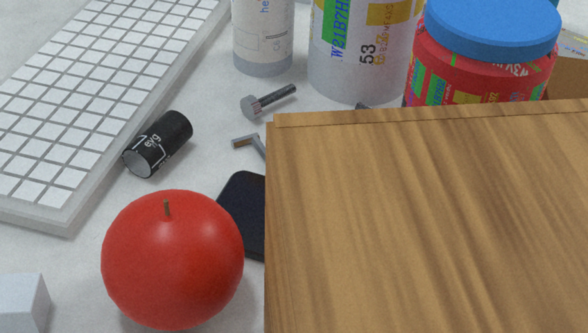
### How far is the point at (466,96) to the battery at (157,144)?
about 0.209 m

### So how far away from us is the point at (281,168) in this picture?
about 0.244 m

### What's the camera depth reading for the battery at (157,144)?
about 0.446 m

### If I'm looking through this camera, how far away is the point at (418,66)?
about 0.402 m

